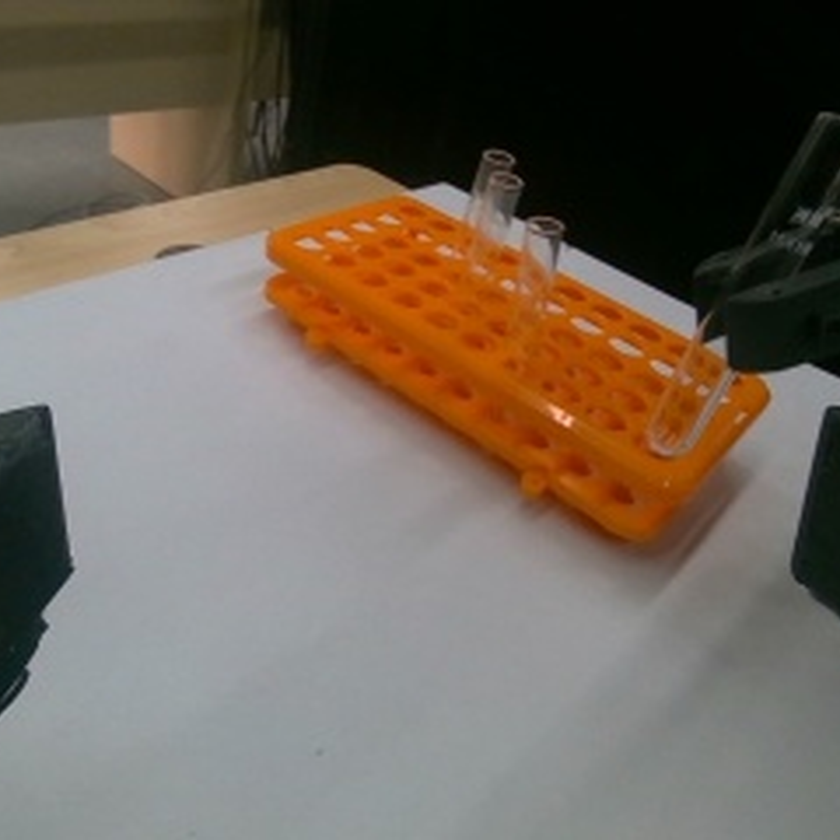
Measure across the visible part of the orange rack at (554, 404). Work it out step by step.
Physical size ≈ 23.7 cm
Edge pixels: (272, 241), (710, 469)
Size in the image = √((710 - 272)² + (469 - 241)²) = 494 px
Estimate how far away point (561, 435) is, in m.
0.322
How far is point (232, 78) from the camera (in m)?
1.777
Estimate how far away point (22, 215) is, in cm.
188.5
